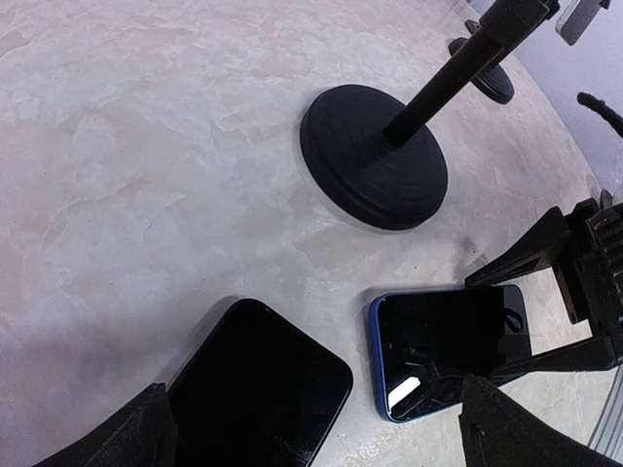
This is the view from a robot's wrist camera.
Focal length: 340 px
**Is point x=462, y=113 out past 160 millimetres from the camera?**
Yes

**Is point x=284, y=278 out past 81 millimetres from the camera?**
Yes

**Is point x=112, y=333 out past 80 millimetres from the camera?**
Yes

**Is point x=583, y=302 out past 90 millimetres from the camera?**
Yes

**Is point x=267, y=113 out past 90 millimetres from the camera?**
Yes

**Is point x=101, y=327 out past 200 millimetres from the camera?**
No

